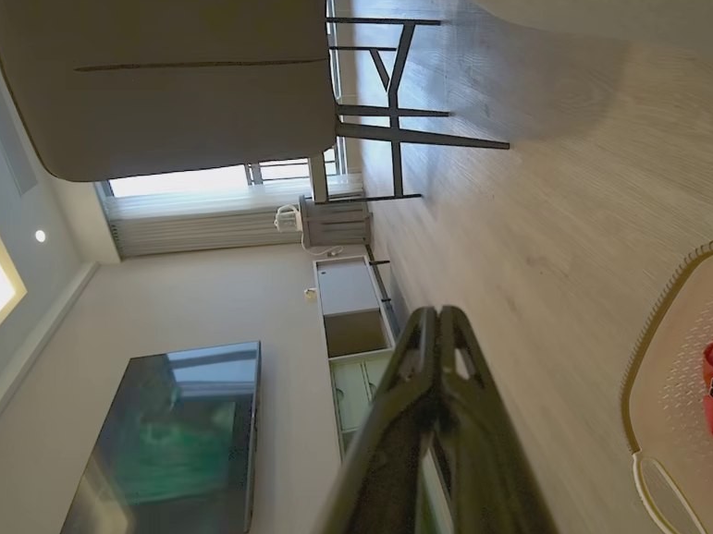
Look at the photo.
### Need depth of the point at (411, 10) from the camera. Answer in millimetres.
Approximately 1649 millimetres

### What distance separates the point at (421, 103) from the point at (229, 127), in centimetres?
Approximately 104.1 centimetres

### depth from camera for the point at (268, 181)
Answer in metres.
Approximately 3.684 metres

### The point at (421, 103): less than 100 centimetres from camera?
No

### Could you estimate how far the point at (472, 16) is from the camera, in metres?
Approximately 1.144 metres

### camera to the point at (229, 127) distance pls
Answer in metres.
Approximately 0.928 metres

